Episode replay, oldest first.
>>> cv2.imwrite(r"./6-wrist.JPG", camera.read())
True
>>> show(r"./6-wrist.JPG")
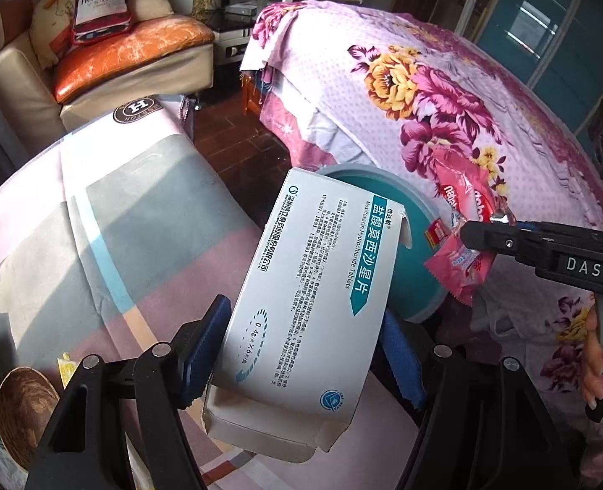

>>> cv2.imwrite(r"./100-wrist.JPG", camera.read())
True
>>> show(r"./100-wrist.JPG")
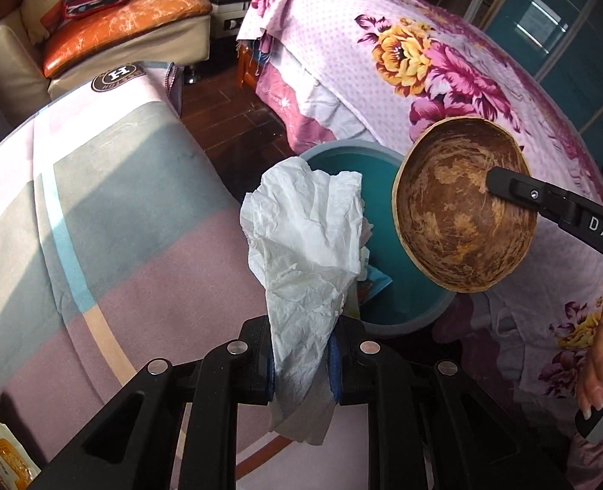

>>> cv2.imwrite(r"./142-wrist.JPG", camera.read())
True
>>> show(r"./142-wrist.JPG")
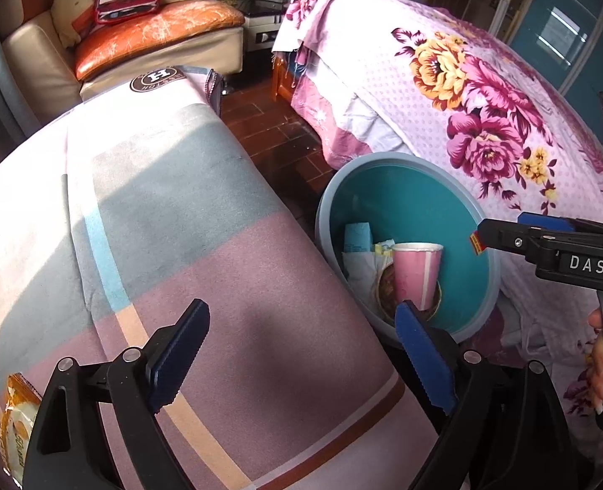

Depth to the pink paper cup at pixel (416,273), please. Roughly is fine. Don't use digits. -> Three hundred eleven millimetres
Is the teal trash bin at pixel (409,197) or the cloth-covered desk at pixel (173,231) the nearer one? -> The cloth-covered desk
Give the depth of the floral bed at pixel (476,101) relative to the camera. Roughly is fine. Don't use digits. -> Two hundred sixty-four millimetres
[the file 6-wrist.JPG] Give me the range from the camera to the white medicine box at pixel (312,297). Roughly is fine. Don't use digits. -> One hundred two millimetres
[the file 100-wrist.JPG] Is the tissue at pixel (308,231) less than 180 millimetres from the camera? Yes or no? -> Yes
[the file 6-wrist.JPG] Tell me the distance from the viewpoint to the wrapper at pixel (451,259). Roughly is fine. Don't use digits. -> One hundred fifty-one millimetres
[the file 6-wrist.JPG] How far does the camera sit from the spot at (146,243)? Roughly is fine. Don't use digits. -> One hundred ninety-six millimetres
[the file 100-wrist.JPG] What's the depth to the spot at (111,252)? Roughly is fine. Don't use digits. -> One hundred forty-five millimetres
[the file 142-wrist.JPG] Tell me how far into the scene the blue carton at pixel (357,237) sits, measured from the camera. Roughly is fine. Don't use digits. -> Three hundred seventy-seven millimetres
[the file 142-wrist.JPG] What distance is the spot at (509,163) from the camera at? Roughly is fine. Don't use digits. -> Two hundred sixty-five millimetres
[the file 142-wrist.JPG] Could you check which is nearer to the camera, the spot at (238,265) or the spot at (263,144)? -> The spot at (238,265)
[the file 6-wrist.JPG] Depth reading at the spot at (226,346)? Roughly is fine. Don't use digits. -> Ninety-two millimetres
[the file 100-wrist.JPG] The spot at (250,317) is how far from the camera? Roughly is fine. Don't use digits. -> One hundred fifty-two millimetres
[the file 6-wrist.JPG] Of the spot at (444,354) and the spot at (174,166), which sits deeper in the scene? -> The spot at (174,166)
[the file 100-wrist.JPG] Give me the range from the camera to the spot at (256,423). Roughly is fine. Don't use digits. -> One hundred twenty-seven millimetres
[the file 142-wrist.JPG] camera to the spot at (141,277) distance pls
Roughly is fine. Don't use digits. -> One hundred forty-three millimetres
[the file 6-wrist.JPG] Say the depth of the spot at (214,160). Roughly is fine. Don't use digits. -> Eight hundred eighty-seven millimetres
